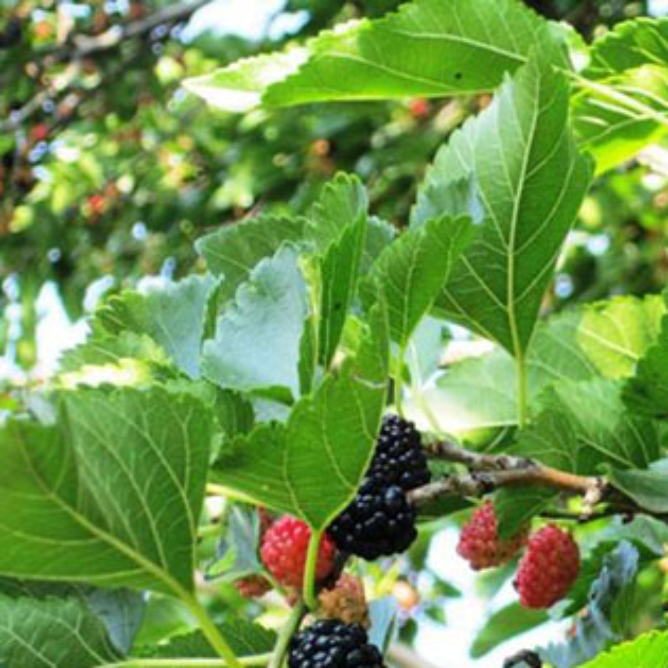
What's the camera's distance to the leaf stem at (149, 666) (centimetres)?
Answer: 45.6
